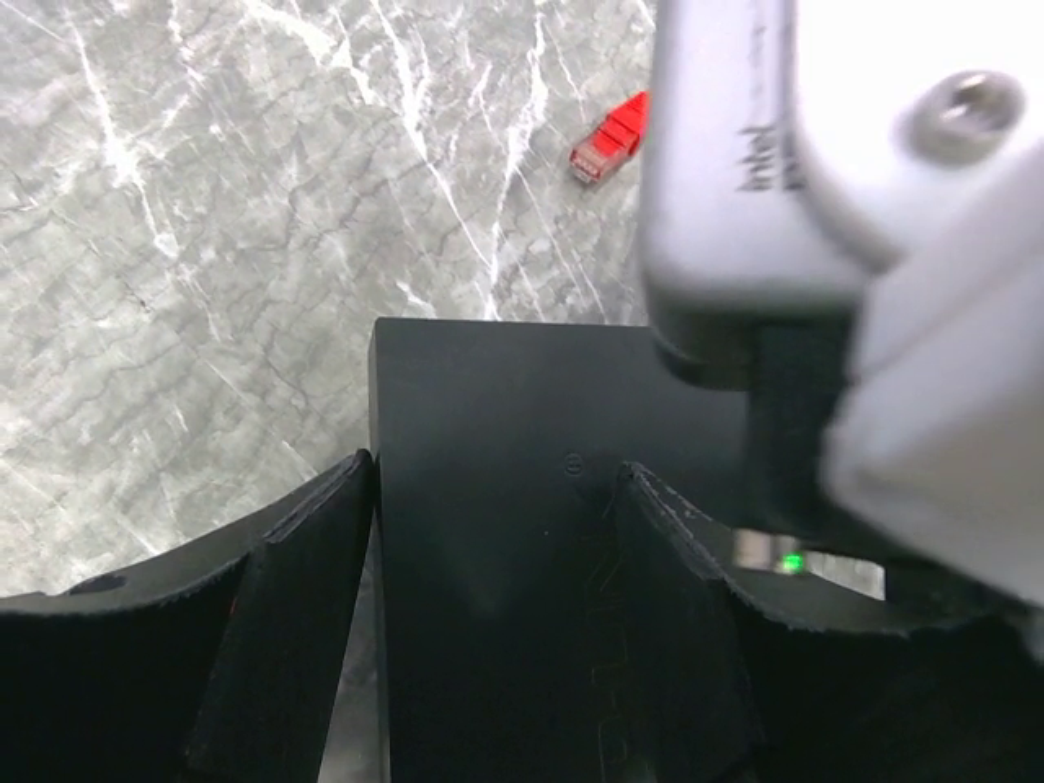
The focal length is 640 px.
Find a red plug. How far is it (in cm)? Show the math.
Position in the image: (614, 142)
Opposite edges: (600, 124), (631, 155)
Size in the image = sqrt((631 - 600)^2 + (155 - 124)^2) = 44 px
Physical size: about 1.4 cm
Depth = focal length * physical size / size in the image = 640 * 1.4 / 44 = 20.4 cm
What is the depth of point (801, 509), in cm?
4.4
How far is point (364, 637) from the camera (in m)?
0.152
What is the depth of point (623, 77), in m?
0.223
